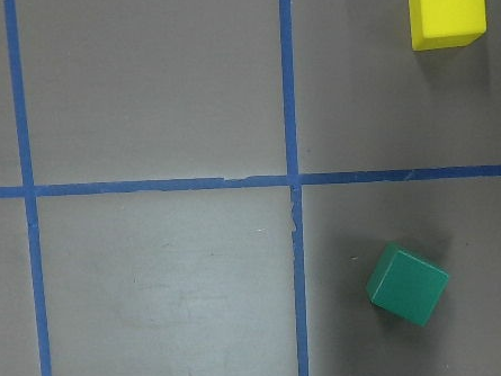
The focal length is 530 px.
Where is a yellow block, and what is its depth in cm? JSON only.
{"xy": [449, 7], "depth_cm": 41.6}
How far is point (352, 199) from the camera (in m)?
0.480
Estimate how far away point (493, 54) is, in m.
0.452
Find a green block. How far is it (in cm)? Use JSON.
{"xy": [406, 284], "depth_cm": 44.1}
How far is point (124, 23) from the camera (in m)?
0.456
